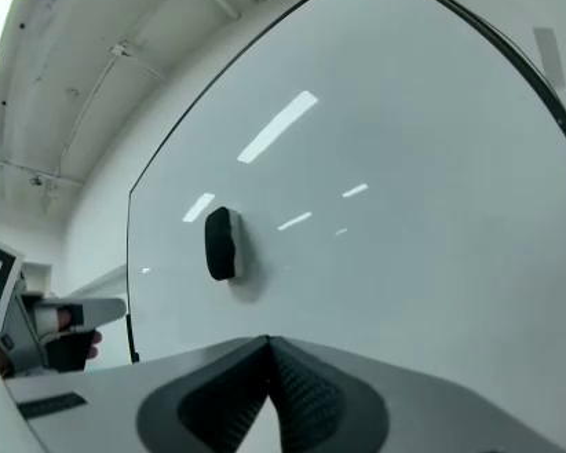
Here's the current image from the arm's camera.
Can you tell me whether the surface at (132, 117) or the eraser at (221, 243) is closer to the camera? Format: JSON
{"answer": "eraser at (221, 243)"}
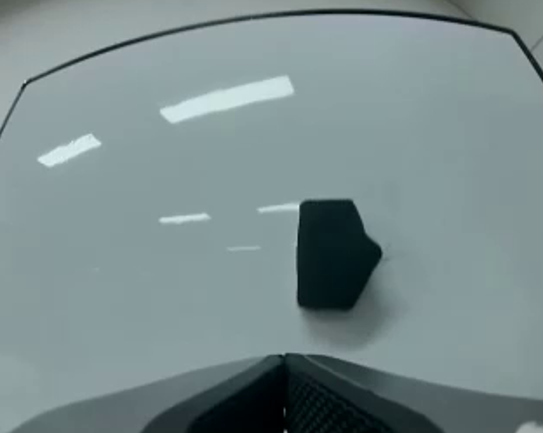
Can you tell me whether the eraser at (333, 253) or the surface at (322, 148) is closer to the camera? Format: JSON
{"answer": "eraser at (333, 253)"}
